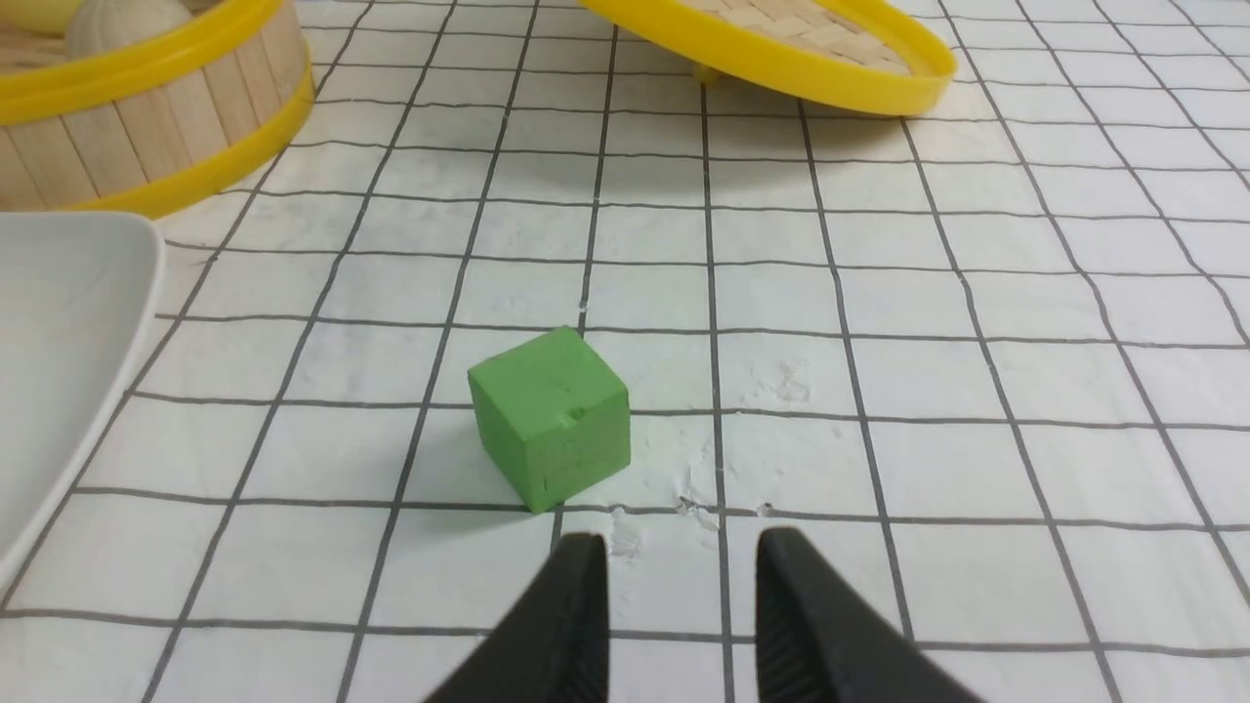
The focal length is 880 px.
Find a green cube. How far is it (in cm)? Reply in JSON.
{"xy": [551, 418], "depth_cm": 22.8}
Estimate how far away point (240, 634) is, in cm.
22.2
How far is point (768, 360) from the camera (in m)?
0.292
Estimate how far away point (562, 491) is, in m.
0.247
